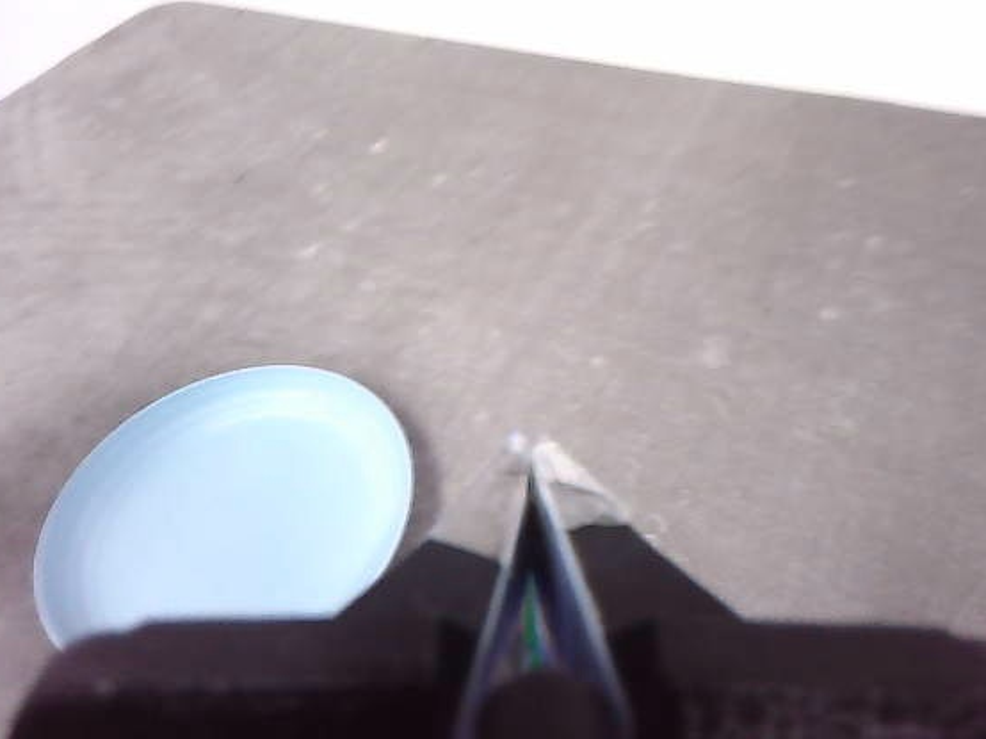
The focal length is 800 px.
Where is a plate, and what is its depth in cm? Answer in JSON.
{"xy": [225, 508], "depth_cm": 46.1}
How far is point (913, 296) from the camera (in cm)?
54.2
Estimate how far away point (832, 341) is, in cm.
51.9
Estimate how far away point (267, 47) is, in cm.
86.1
